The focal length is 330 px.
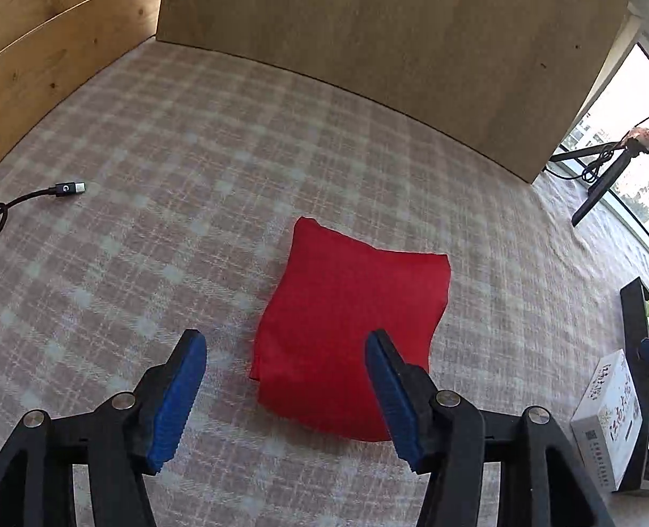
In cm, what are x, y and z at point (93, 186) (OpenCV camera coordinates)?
(-17.1, -5.7, 19.5)

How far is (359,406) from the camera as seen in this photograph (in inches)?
6.04

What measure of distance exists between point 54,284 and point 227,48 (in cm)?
32.4

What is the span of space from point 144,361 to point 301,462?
0.105 meters

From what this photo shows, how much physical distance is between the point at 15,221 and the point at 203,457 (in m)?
0.213

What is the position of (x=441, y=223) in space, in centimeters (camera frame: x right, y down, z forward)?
(10.7, -3.5, 28.3)

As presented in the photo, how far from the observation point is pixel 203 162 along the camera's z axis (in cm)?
23.6

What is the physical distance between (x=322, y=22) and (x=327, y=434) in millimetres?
379

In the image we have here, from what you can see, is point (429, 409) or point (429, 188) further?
point (429, 188)

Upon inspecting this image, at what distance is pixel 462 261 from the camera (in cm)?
26.9

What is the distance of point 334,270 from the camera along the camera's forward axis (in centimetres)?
18.1

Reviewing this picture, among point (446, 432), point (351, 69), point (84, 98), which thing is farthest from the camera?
point (351, 69)

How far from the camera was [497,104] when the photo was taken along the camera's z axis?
0.322 metres

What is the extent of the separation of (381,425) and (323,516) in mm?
67

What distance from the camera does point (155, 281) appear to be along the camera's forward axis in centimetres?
18.2

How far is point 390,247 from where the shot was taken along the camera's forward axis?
0.250 m

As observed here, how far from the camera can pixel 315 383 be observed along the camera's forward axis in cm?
15.4

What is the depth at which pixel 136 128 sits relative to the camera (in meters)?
0.233

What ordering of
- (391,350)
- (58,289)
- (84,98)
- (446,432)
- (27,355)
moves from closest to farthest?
(446,432) → (391,350) → (27,355) → (58,289) → (84,98)

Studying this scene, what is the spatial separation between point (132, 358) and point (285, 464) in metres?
0.105

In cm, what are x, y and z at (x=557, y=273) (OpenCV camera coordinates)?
(27.6, 1.5, 31.6)

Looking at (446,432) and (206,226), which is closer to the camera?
(446,432)

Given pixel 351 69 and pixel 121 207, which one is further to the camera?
pixel 351 69
